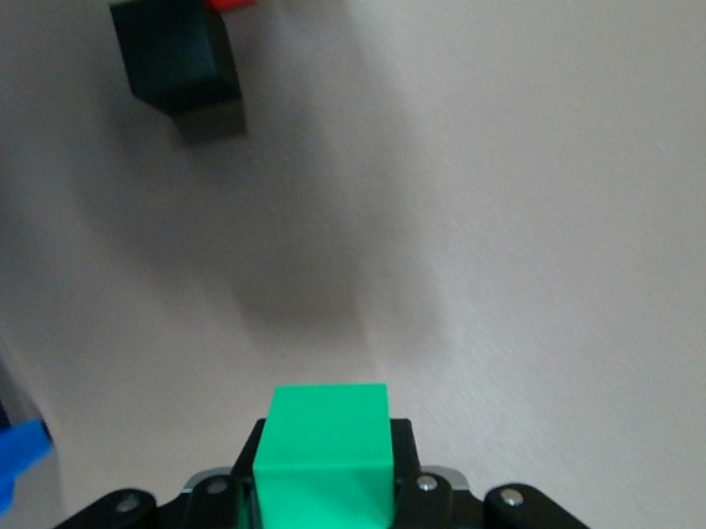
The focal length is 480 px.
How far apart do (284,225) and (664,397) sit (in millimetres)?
190

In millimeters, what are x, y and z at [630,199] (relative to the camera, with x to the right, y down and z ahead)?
(124, -29, 210)

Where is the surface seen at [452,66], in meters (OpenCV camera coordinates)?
(0.044, -0.087, 0.210)

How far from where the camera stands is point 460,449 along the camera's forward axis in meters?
0.221

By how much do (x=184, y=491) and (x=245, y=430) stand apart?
0.337ft

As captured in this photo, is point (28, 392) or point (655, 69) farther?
point (28, 392)

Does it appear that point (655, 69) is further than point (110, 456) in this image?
No

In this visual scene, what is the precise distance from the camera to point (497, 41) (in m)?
0.208

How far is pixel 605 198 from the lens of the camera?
8.29 inches

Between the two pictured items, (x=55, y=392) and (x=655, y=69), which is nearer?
(x=655, y=69)

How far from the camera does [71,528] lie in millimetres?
101

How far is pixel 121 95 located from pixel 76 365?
0.125m

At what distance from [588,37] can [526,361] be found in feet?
0.477

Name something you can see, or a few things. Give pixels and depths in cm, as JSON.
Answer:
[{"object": "green cube", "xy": [325, 466], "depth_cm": 11.7}, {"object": "black cube", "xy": [179, 59], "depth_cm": 17.7}]

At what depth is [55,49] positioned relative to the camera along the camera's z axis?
217mm

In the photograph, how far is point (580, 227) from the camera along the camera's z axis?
21.2 centimetres

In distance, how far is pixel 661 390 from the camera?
215 mm

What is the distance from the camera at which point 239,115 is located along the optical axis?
215mm
